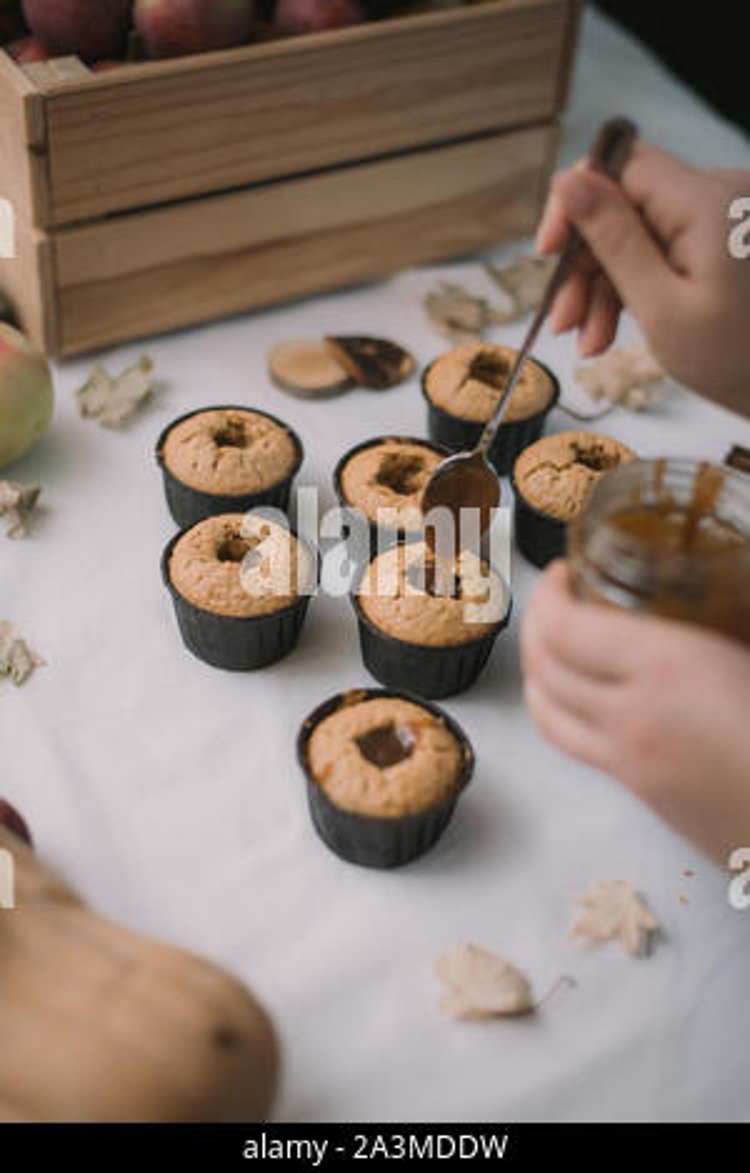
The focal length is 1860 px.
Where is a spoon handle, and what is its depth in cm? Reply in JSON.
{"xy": [611, 166], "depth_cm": 64.2}
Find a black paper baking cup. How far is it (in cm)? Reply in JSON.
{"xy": [368, 829], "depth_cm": 64.4}
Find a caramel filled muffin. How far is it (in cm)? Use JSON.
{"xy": [383, 774], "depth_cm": 65.1}
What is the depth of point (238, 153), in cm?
83.8
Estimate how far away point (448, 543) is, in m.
0.748
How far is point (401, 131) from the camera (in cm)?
88.2
